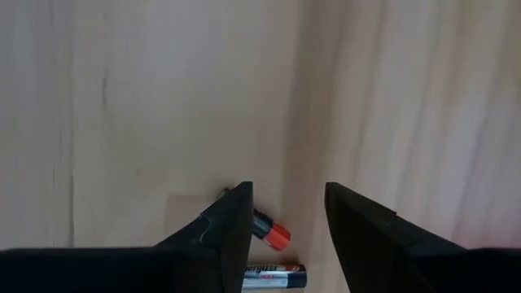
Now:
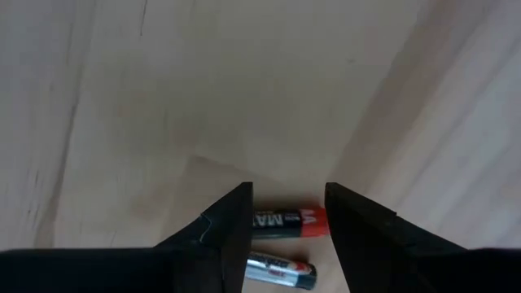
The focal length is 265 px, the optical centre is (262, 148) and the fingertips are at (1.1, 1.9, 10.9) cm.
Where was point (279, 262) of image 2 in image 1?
[268, 267]
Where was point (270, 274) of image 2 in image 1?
[262, 279]
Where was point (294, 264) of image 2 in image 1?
[283, 267]
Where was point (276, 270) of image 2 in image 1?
[266, 274]
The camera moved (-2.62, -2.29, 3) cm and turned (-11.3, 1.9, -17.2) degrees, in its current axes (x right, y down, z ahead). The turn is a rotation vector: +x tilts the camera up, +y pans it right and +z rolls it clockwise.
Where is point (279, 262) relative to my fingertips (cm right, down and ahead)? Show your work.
In image 1: (268, 267)
Lens distortion: small
With the camera's turn undone = (268, 267) rotated by (11.3, -1.9, 17.2) degrees = (233, 205)
Shift in y = 205 - 262 = -57 px
Pixels from centre = 205 - 148 = 57 px
Depth = (focal length * move down - pixels from centre * move ahead) / shift = (265 * (-2.29) - 57 * 3) / (-57) = (-606.85 - 171) / (-57) = -777.85 / (-57) = 13.6 cm
Right of the camera = (x - centre x) * depth / focal length = (279 - 262) * 13.6 / 265 = 0.9 cm
Down from the camera = (y - centre y) * depth / focal length = (262 - 148) * 13.6 / 265 = 5.9 cm
From the fingertips = (right, down, depth) - fingertips = (0.9, 5.9, 13.6) - (1.1, 1.9, 10.9) = (-0.2, 4.0, 2.7) cm
Between the fingers? no
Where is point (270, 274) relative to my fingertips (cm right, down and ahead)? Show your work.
In image 1: (262, 279)
Lens distortion: small
With the camera's turn undone = (262, 279) rotated by (11.3, -1.9, 17.2) degrees = (225, 213)
Shift in y = 213 - 274 = -61 px
Pixels from centre = 213 - 148 = 65 px
Depth = (focal length * move down - pixels from centre * move ahead) / shift = (265 * (-2.29) - 65 * 3) / (-61) = (-606.85 - 195) / (-61) = -801.85 / (-61) = 13.1 cm
Right of the camera = (x - centre x) * depth / focal length = (270 - 262) * 13.1 / 265 = 0.4 cm
Down from the camera = (y - centre y) * depth / focal length = (274 - 148) * 13.1 / 265 = 6.2 cm
From the fingertips = (right, down, depth) - fingertips = (0.4, 6.2, 13.1) - (1.1, 1.9, 10.9) = (-0.7, 4.3, 2.2) cm
Between the fingers? no
